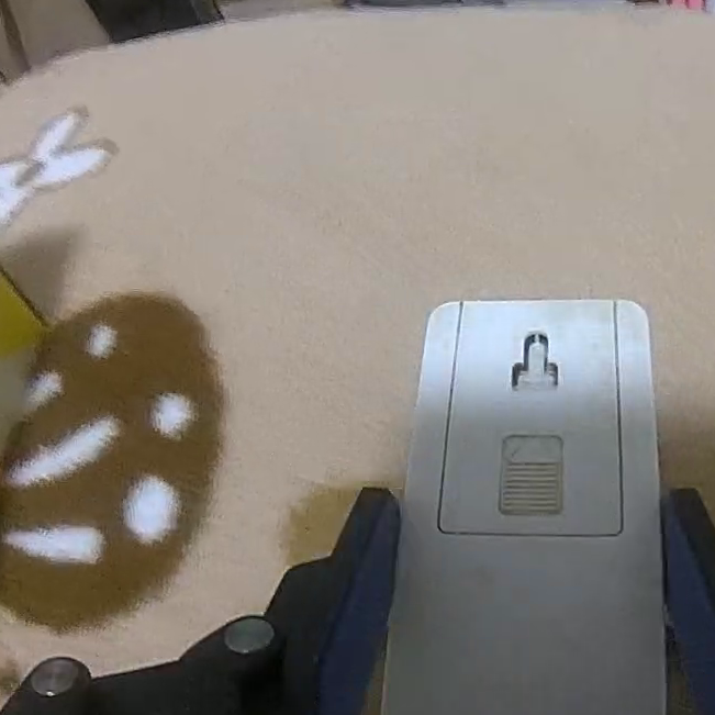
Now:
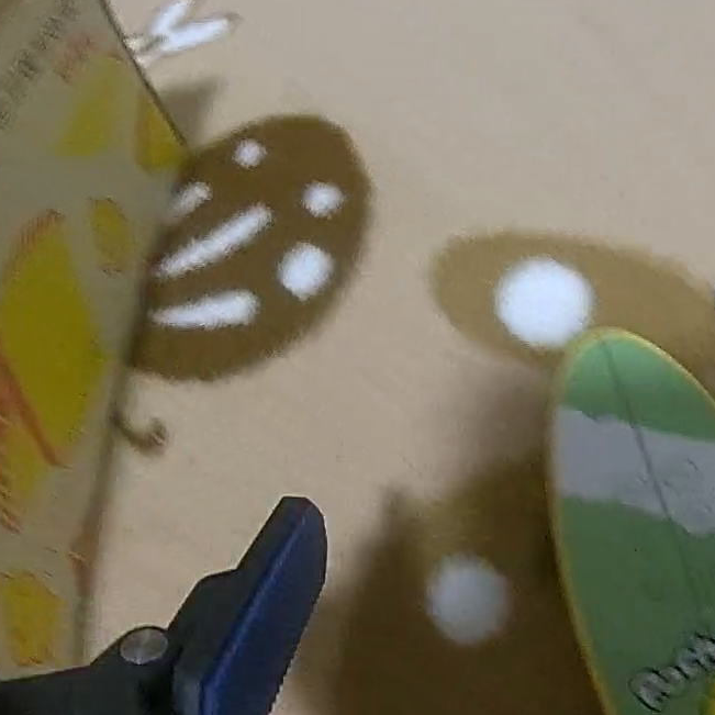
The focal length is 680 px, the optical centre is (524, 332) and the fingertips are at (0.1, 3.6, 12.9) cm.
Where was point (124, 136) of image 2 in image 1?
out of view
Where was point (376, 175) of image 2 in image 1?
[232, 386]
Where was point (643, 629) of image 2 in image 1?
out of view
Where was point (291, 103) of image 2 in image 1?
[149, 277]
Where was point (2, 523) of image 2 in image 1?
out of view
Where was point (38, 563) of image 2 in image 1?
out of view
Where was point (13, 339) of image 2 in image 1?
out of view
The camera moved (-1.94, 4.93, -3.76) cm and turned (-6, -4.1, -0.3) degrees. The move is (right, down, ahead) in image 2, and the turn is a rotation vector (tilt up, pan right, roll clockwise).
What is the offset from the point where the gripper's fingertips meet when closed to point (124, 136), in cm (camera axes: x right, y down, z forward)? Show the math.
Same point in image 1: out of view, so can't triangulate
Estimated depth: about 20.1 cm
Right of the camera: about -14.0 cm
Down from the camera: about -6.9 cm
Offset = (right, down, depth) - fingertips = (-14.0, -6.9, 20.1) - (0.1, 3.6, 12.9) = (-14.1, -10.5, 7.2) cm
Between the fingers? no
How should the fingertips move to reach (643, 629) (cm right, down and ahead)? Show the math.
Same point in image 1: out of view, so can't triangulate
Estimated depth: about 14.2 cm
Right of the camera: about 2.7 cm
Down from the camera: about 6.7 cm
Offset = (right, down, depth) - fingertips = (2.7, 6.7, 14.2) - (0.1, 3.6, 12.9) = (2.6, 3.1, 1.3) cm
Between the fingers? no
